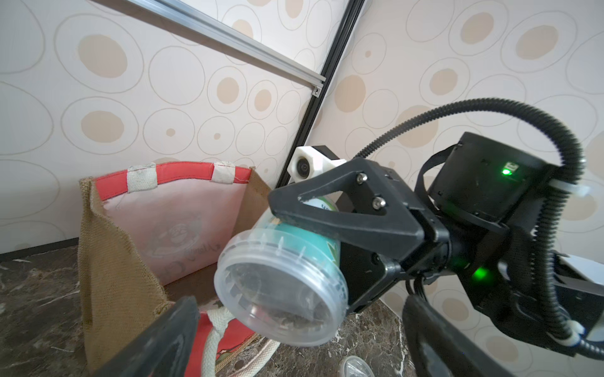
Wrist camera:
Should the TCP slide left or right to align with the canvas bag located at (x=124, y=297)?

Left

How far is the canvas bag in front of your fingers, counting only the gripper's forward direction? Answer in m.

About 0.075 meters

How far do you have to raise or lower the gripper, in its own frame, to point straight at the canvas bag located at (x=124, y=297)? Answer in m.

0.093 meters down

